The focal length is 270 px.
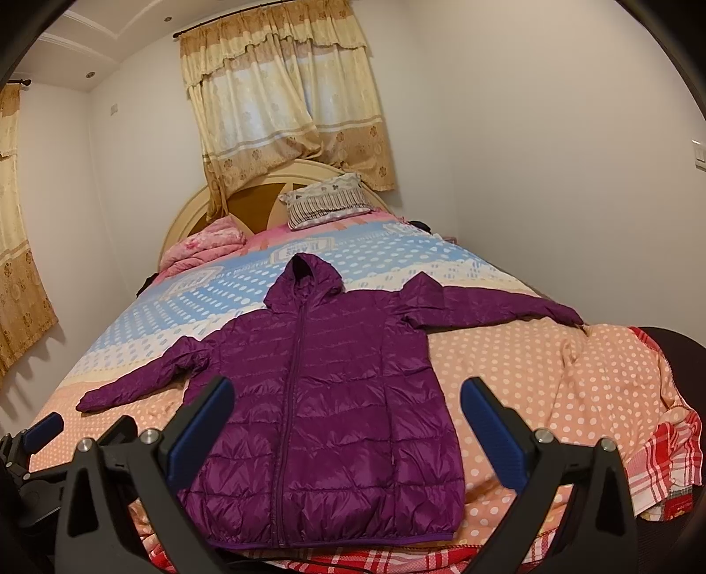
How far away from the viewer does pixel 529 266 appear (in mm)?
1353

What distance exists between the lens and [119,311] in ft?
5.588

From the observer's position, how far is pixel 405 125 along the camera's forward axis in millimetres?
1712

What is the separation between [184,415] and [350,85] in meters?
2.186

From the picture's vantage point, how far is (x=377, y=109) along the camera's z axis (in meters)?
1.597

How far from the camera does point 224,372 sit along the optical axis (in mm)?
447

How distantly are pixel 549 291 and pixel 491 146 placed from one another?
3.126ft

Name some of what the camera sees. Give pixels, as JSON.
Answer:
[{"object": "red plaid sheet", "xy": [666, 455]}]

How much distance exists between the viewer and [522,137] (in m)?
1.012

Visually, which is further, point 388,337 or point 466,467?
point 388,337

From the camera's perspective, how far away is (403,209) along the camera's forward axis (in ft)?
6.487

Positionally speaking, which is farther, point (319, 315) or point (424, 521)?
point (319, 315)

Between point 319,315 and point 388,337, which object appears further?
point 319,315

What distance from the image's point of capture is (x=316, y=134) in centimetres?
159.3

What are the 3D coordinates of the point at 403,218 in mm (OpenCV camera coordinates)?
(464, -653, 2017)

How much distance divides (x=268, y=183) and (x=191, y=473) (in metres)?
1.937

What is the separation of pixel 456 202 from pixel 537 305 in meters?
1.836

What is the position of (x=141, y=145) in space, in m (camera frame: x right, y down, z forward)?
(-1.616, -1.236, 1.411)
